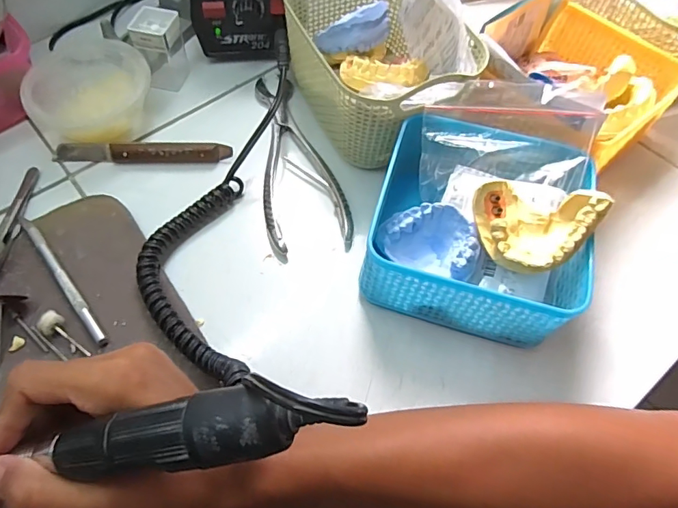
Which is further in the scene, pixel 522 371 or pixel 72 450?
pixel 522 371

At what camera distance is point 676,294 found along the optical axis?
370mm

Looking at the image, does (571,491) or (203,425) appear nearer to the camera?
(203,425)

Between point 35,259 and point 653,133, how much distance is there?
52.3cm

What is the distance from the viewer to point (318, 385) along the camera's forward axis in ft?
1.024

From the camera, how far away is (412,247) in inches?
13.47

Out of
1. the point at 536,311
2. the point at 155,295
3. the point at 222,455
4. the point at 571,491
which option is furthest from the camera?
the point at 155,295

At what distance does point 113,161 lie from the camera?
391 millimetres

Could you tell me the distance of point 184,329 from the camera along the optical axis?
1.000ft

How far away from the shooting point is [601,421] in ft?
0.818

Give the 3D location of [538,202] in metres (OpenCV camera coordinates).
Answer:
(0.130, -0.034, 0.327)

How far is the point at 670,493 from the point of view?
0.755 feet

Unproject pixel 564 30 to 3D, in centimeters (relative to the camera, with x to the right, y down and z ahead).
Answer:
(19.8, -19.8, 44.1)

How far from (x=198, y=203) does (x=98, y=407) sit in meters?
0.189

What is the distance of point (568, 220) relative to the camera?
305mm

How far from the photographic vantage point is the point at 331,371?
31.7 cm

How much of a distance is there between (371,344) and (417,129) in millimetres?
157

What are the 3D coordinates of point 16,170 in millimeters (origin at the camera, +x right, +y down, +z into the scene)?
(-270, -70, 373)

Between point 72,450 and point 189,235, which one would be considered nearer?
point 72,450

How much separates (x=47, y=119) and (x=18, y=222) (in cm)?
9.3

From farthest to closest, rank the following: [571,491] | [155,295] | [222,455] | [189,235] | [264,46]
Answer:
[264,46], [189,235], [155,295], [571,491], [222,455]

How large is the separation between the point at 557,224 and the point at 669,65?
20.2cm
